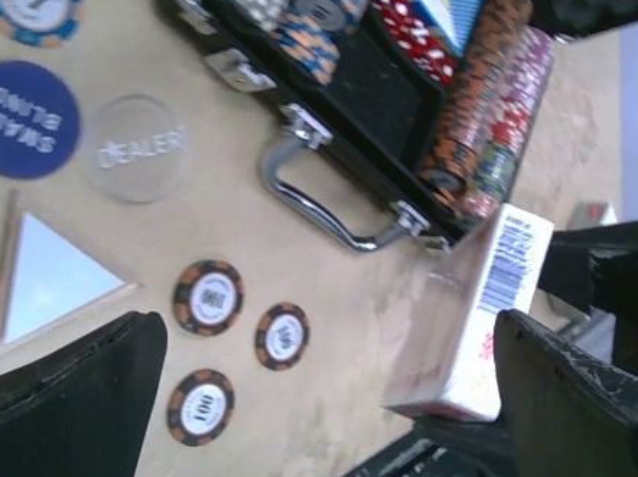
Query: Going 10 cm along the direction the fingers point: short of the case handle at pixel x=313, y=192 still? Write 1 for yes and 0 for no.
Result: 1
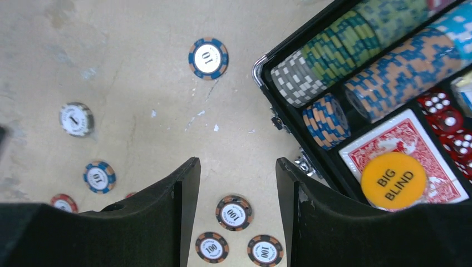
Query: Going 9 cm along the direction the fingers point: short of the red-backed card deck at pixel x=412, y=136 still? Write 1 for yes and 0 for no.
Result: 0
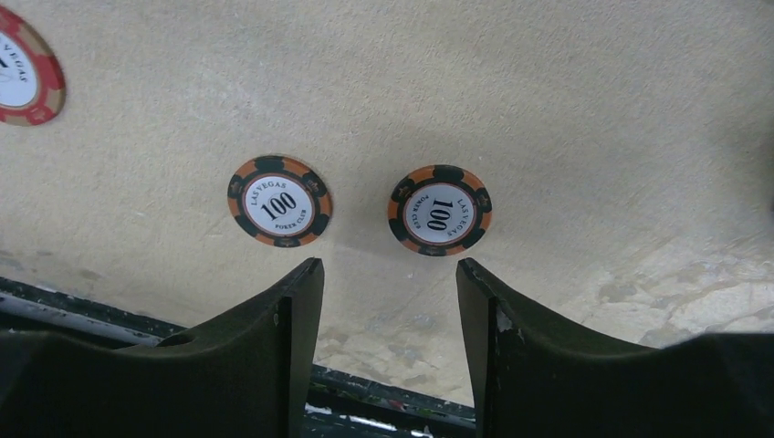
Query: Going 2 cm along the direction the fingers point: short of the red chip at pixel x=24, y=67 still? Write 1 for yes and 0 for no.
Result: 1
